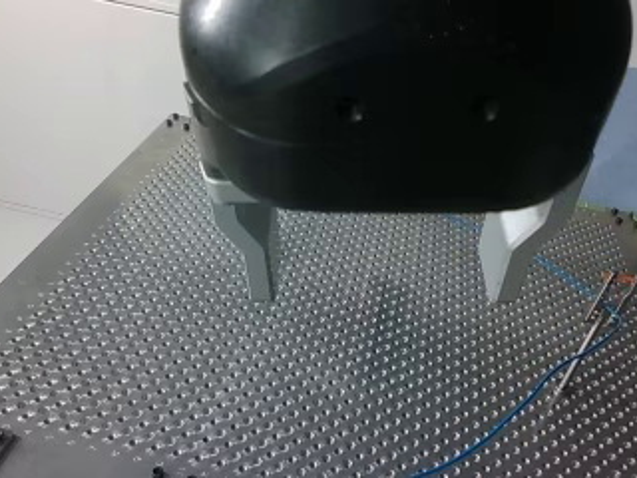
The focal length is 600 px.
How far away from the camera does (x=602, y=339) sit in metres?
0.74

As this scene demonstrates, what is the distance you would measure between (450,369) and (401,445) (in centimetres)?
12.7

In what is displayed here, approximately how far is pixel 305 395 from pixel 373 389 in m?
0.07

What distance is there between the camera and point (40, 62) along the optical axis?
1.62 m

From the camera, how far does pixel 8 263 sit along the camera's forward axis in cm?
178.6

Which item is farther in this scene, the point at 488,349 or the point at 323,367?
the point at 488,349

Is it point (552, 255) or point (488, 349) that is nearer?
point (488, 349)

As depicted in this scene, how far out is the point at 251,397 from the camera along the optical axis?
1.967ft

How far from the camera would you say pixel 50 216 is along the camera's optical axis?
192.7cm

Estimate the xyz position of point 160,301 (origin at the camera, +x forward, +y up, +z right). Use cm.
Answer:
(69.6, -7.2, -18.1)

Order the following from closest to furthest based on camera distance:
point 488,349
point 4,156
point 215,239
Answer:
point 488,349
point 215,239
point 4,156

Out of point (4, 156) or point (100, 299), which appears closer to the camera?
point (100, 299)

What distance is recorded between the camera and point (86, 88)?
1.64 metres

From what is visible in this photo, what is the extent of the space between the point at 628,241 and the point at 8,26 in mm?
1518

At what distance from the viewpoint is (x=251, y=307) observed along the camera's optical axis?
2.325 ft

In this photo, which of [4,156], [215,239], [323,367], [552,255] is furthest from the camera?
[4,156]

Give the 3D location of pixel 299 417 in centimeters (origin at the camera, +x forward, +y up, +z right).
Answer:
(58.7, -17.4, -1.8)

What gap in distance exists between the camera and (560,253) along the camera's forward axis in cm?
89.8

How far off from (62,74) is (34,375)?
1.25 m

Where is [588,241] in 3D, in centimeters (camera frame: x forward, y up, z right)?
(93.8, -0.5, 42.3)

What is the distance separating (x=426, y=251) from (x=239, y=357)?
0.34 metres

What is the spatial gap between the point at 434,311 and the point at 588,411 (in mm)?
204

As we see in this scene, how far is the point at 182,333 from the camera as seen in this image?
0.66 m
